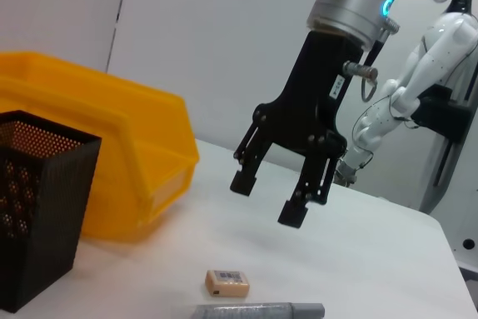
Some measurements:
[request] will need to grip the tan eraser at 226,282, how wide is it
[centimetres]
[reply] It measures about 2.1 centimetres.
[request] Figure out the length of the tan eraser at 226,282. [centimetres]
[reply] Maybe 3.7 centimetres.
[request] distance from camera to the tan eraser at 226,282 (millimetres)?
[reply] Roughly 416 millimetres from the viewpoint.
